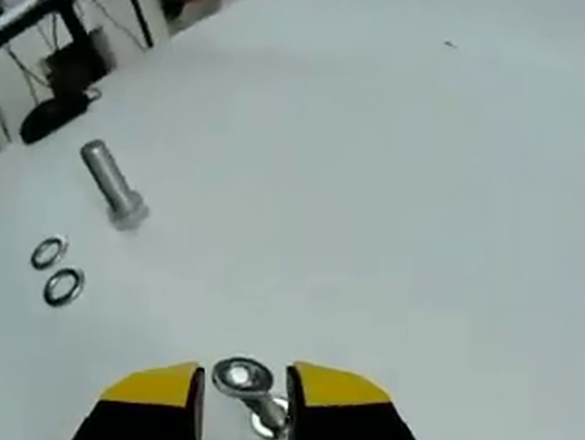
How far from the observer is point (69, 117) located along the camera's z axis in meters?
0.46

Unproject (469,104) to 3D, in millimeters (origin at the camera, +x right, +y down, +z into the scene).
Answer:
(156, -95, 303)

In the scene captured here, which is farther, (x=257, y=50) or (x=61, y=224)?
(x=257, y=50)

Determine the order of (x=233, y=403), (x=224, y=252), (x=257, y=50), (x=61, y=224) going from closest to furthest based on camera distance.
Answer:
(x=233, y=403), (x=224, y=252), (x=61, y=224), (x=257, y=50)

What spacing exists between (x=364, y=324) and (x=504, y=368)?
7.5 centimetres

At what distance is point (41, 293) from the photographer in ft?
0.80

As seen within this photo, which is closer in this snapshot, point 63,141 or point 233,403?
point 233,403

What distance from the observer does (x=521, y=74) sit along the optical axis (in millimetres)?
324

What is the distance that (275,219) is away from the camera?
0.25 m

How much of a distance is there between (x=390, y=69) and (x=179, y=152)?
226mm

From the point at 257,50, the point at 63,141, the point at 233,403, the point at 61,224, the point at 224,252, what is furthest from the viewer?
the point at 257,50

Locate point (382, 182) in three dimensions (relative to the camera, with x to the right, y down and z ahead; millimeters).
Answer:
(61, -25, 258)

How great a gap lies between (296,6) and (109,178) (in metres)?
0.52

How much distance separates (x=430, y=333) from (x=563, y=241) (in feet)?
0.34

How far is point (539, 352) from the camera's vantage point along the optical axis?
0.15 metres

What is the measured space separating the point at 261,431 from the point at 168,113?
346 mm

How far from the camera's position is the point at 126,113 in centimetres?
43.1

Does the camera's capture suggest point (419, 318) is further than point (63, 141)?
No

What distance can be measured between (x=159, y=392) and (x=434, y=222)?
0.19 meters

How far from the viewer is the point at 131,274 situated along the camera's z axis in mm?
242

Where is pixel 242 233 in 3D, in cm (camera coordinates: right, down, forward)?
(-3.2, 0.9, 25.0)

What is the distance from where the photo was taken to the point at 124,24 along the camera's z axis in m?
1.82

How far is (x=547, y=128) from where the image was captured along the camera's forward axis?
26.2cm
